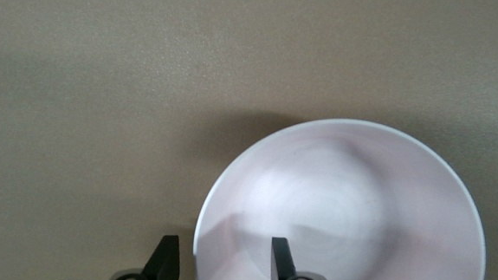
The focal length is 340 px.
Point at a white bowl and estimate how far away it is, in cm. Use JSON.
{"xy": [372, 211], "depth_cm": 17.5}
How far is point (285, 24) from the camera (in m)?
0.17
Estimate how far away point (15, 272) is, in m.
0.20
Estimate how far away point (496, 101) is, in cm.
17.1
